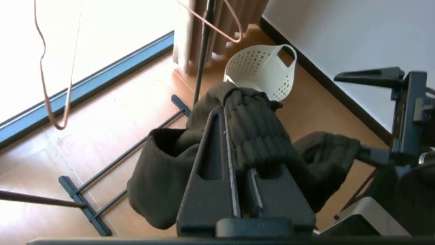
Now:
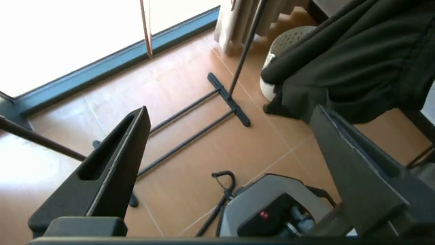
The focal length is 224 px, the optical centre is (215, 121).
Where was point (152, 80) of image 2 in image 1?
[116, 107]
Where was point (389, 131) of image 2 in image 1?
[342, 131]
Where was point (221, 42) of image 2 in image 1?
[180, 64]
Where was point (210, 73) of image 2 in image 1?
[173, 95]
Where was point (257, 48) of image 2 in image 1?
[215, 67]
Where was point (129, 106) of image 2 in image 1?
[94, 137]
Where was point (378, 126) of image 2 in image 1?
[333, 128]
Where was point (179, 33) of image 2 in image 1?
[139, 58]
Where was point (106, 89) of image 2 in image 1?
[69, 121]
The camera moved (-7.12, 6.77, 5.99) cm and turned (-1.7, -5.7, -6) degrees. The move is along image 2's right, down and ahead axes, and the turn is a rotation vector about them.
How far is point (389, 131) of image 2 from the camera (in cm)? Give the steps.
Match in image 1: (342, 131)
Lens distortion: small
Without the rotation = (342, 131) rotated by (1.7, 5.7, 6) degrees = (371, 140)
Disparity in x = 371 - 389 = -18 px
Pixels from centre = 371 - 215 = 156 px
Depth = (focal length * move right - pixels from centre * move ahead) / disparity = (224 * (-7.12) - 156 * 5.99) / (-18) = (-1594.88 - 934.44) / (-18) = -2529.32 / (-18) = 140.5 cm
